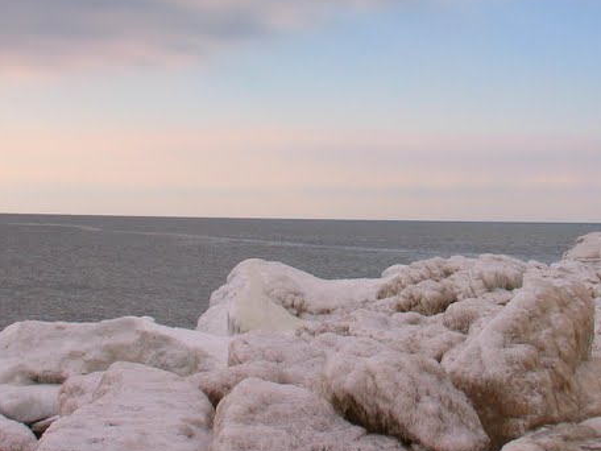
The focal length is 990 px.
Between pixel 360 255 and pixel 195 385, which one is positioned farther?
pixel 360 255

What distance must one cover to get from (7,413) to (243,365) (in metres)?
5.16

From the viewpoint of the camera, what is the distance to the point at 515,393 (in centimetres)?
672

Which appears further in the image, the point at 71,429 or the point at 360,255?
the point at 360,255

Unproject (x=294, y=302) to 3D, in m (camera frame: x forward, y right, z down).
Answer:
(13.69, -0.06, 1.04)

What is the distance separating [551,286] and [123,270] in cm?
4465

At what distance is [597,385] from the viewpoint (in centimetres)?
701

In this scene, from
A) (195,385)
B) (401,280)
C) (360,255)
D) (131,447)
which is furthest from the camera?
(360,255)

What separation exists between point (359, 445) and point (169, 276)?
41.8 metres

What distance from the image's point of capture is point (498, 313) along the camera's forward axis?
7530 mm

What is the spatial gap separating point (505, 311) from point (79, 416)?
305cm

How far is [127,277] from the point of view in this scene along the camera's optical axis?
46416mm

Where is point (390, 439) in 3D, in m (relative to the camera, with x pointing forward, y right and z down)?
(6.37, 0.58, 1.36)

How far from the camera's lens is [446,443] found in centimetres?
623

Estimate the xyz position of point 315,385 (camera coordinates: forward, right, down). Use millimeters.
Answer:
(6995, 119, 1107)

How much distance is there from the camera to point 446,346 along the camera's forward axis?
26.2 feet

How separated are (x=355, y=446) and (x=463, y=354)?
4.16 ft

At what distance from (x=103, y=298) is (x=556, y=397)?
3093 cm

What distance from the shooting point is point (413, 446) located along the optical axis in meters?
6.30

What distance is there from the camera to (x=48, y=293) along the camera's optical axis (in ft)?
126

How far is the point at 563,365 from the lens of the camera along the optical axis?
22.7 ft

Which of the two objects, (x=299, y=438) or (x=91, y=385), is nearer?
(x=299, y=438)

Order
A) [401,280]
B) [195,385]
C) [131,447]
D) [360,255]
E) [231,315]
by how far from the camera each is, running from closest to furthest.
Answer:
[131,447] → [195,385] → [401,280] → [231,315] → [360,255]
